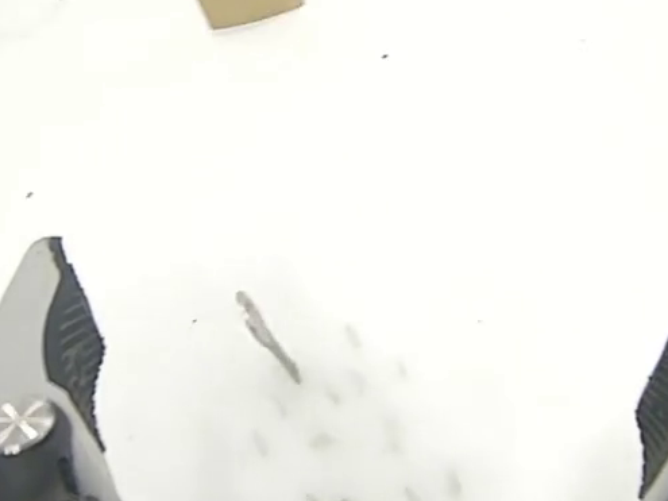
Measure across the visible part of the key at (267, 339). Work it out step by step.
Real size ≈ 3.6 cm
Edge pixels: (236, 294), (297, 383)
Apparent size = √((297 - 236)² + (383 - 294)²) = 108 px
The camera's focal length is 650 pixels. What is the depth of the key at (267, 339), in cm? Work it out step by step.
Depth = focal length × real size / apparent size = 650 × 3.6 / 108 = 21.7 cm
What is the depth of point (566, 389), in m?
0.193
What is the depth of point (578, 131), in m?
0.238
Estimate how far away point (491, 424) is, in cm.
19.1
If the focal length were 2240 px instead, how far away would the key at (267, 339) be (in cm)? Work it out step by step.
Depth = focal length × real size / apparent size = 2240 × 3.6 / 108 = 74.7 cm
